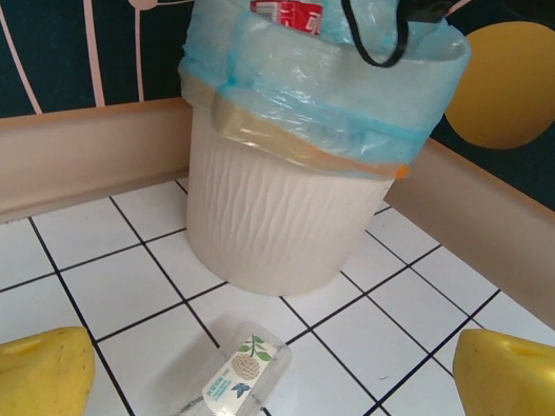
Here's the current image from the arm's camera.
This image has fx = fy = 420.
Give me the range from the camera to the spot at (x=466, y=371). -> 9.1 cm or so.
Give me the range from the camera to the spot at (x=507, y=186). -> 62.1 cm or so.
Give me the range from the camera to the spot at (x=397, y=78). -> 30.8 cm or so.
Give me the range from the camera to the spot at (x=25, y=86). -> 44.2 cm or so.
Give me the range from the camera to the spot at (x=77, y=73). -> 47.0 cm or so.
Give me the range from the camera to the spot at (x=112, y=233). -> 50.6 cm or so.
